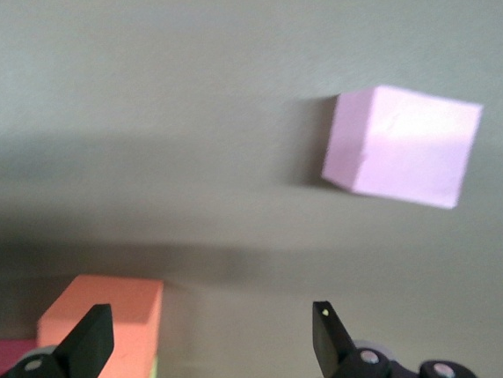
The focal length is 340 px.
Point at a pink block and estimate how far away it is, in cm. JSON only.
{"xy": [401, 144], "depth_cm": 19.0}
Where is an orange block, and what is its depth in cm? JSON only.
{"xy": [134, 298], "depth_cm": 22.5}
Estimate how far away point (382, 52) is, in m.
0.237
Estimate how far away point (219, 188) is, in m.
0.246
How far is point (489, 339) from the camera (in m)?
0.281
